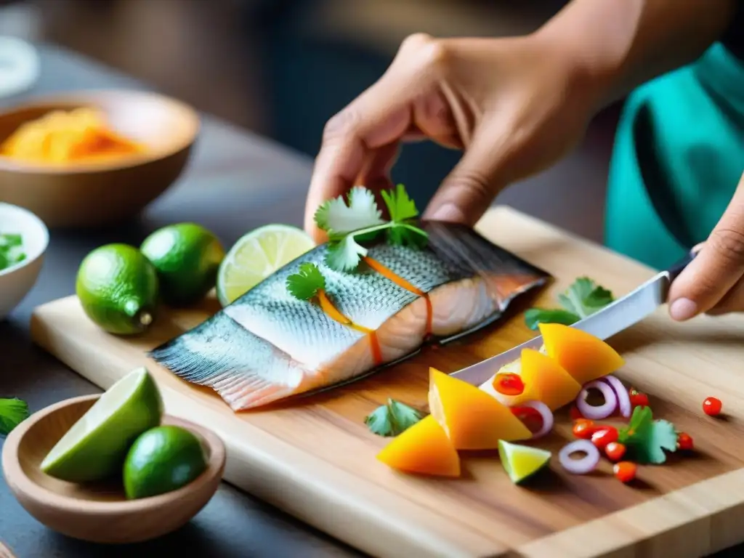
What's the camera's distance to the lime half at (106, 431)?
25.7 inches
distance from the lime half at (106, 431) to the raw fish fillet at (370, 299)?
7.2 inches
Measure the knife at (593, 322) to the mango chunk at (471, 414), straight line.
4.8 inches
Tell me the distance from the camera to the raw fish fillet at (370, 299).
31.1 inches
Find the depth of the cilantro sprig at (367, 224).
32.7 inches
Give the depth of the knife at (593, 322) relative to the camera.
31.3 inches
How far away does the mango chunk at (471, 414) sit from the point where this was shot?
27.6 inches
